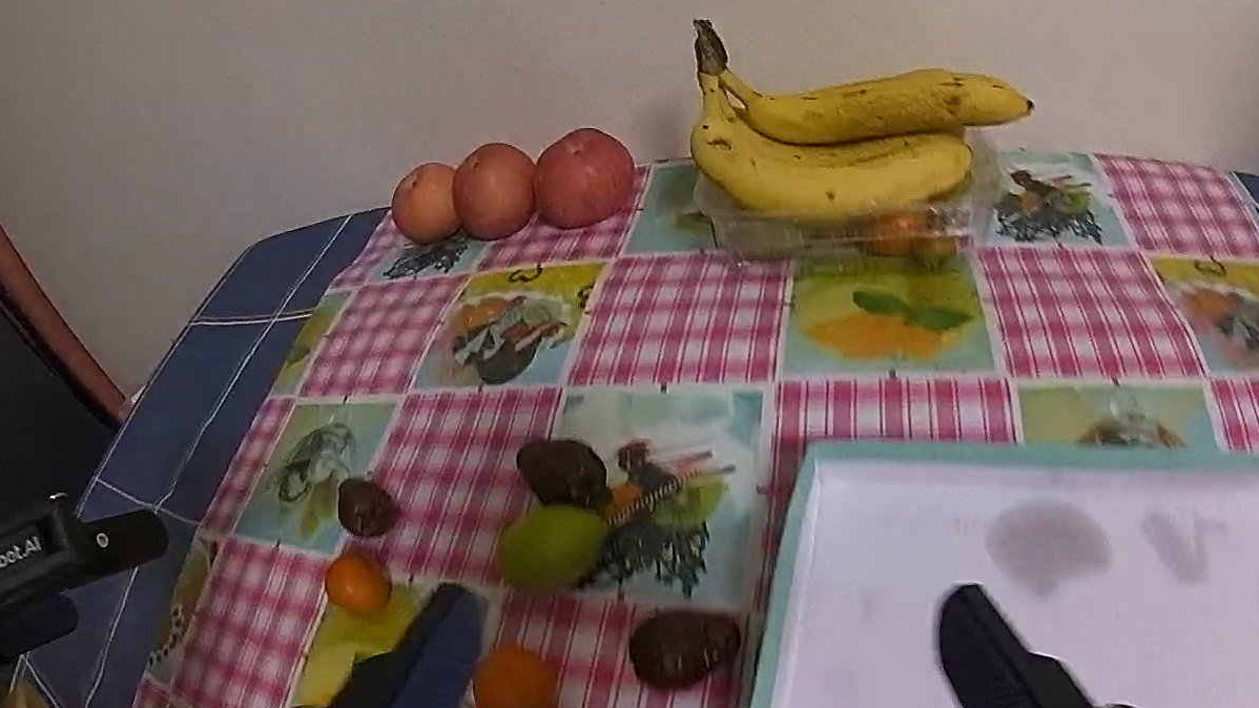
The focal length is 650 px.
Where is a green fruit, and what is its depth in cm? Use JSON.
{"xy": [552, 546], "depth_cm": 27.5}
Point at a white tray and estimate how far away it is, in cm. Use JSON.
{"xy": [1212, 594], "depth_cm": 21.5}
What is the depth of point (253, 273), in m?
0.602
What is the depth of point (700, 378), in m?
0.350
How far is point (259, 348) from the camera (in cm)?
49.7
